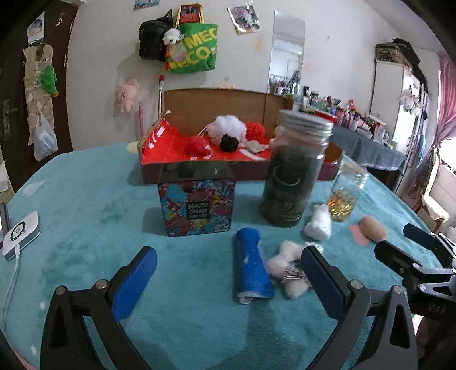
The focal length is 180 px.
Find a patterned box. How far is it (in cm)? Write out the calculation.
Position in the image: (197, 190)
Opposite edges: (160, 200), (233, 194)
Apparent size = √((233 − 160)² + (200 − 194)²) = 73 px
Real size ≈ 6.7 cm
Distance from the camera = focal length × real size ÷ apparent size = 180 × 6.7 ÷ 73 = 16.5 cm
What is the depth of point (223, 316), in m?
0.112
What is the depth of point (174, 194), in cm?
14.7
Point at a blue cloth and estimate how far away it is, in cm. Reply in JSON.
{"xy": [99, 213], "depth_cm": 18.7}
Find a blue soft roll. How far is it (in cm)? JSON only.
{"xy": [254, 281], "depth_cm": 12.3}
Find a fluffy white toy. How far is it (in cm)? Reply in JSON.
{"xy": [281, 266], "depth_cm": 14.2}
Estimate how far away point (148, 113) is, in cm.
114.1
